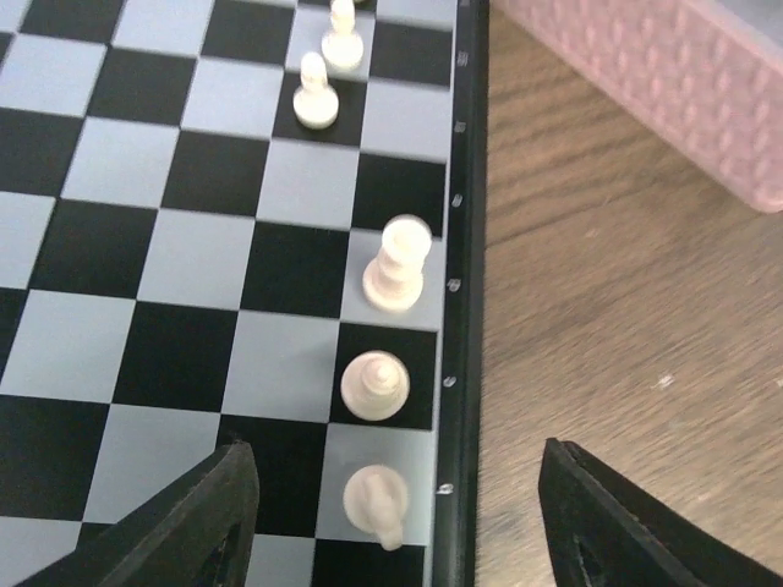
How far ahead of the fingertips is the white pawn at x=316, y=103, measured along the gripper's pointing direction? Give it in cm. Approximately 10.7 cm.
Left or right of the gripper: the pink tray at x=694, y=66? Pretty sure it's right.
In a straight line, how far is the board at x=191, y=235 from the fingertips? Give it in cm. The board at x=191, y=235 is 10.5 cm away.
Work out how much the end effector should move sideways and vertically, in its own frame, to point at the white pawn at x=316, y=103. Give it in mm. The gripper should go 29 mm left and 63 mm up.
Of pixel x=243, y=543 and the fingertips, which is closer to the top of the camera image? The fingertips are nearer the top of the camera image than pixel x=243, y=543.
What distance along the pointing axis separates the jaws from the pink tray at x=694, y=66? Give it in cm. Around 12.7 cm to go.
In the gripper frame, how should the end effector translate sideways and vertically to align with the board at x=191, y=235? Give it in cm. The sideways and vertical offset from the gripper's axis to the board at x=191, y=235 is 6.7 cm left and 2.5 cm up.
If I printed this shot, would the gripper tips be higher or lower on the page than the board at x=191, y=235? The gripper tips are lower in the shot.
